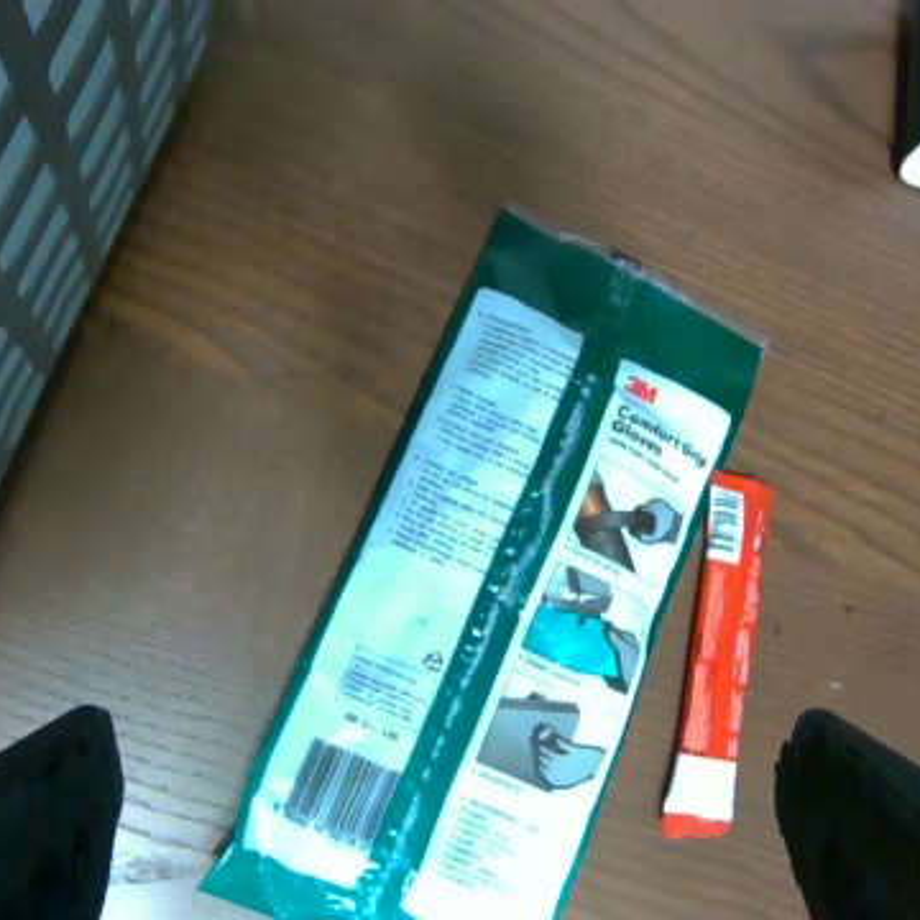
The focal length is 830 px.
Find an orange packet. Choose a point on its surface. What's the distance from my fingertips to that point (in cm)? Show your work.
Where the fingertips would meet: pixel (434, 755), depth ≈ 9.5 cm
Orange packet: pixel (739, 497), depth ≈ 37.3 cm
Ahead = object depth - fingertip depth = 37.3 - 9.5 = 27.8 cm
Right of the fingertips ≈ 13.4 cm
Down from the fingertips ≈ -1.8 cm
Distance = √(ahead² + right² + down²) = √(27.8² + 13.4² + (-1.8)²) = 30.9 cm
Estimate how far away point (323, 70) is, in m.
0.363
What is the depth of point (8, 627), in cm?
31.0
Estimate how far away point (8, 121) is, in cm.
16.2
